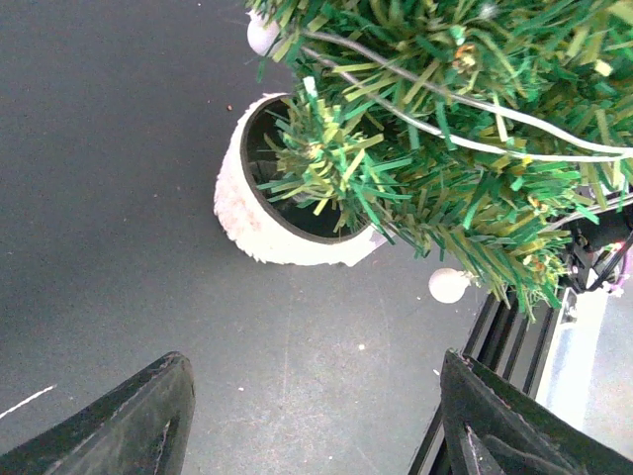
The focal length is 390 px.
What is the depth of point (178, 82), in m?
0.28
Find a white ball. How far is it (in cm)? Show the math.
Pixel: (447, 282)
Endpoints: (431, 275), (463, 294)
Span in the image = √((463 − 431)² + (294 − 275)²) = 37 px
True span ≈ 1.6 cm
Distance = focal length × true span ÷ span in the image = 390 × 1.6 ÷ 37 = 16.9 cm
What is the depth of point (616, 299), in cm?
53.4
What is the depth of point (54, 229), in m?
0.21
